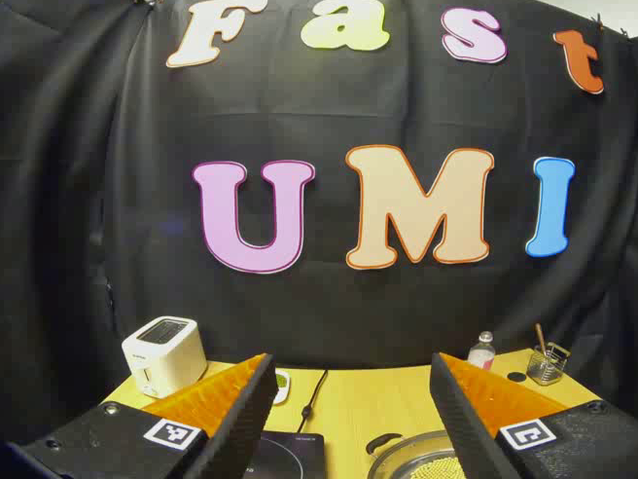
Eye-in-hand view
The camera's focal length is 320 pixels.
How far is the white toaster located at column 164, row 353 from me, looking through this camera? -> 548 millimeters or so.
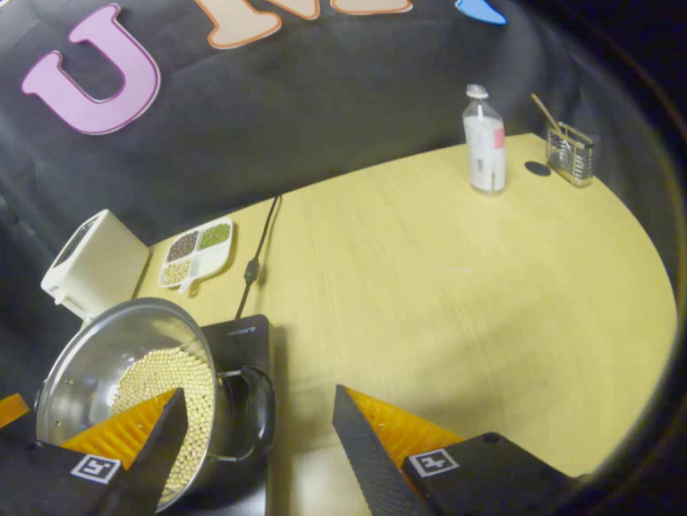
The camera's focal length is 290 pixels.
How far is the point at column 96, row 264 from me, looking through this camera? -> 374 millimeters or so.
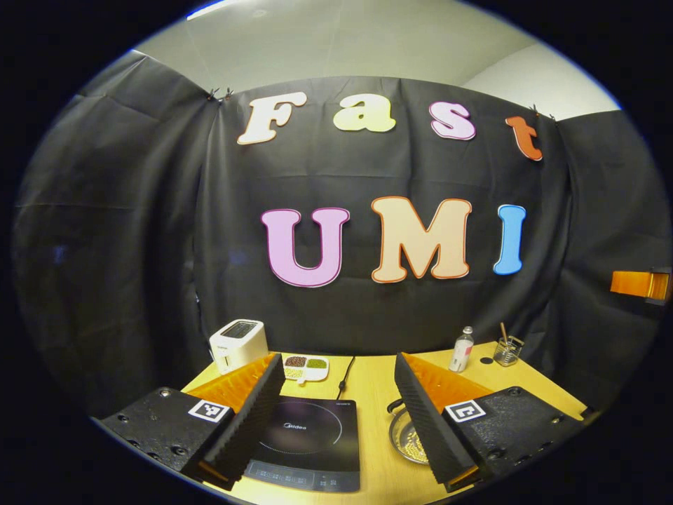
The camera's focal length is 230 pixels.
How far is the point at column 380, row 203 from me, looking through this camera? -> 679 millimeters or so.
